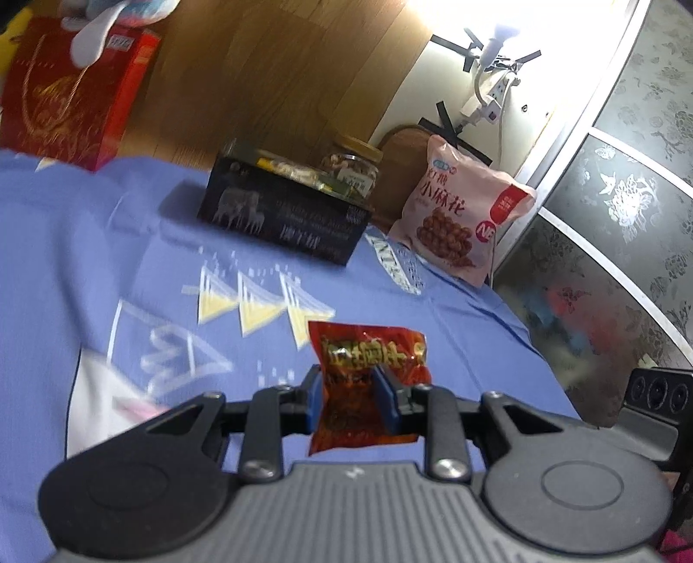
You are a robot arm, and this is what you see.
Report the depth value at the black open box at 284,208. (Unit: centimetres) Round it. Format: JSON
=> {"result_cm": 35}
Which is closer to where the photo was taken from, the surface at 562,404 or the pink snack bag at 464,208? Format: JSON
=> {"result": "surface at 562,404"}
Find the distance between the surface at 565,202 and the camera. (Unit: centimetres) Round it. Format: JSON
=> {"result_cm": 65}
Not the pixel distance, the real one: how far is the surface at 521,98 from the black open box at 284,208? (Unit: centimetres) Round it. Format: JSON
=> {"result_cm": 63}
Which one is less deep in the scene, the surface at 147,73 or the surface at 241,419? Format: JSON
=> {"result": "surface at 241,419"}
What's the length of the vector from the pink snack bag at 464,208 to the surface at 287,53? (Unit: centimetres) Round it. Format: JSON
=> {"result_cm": 41}
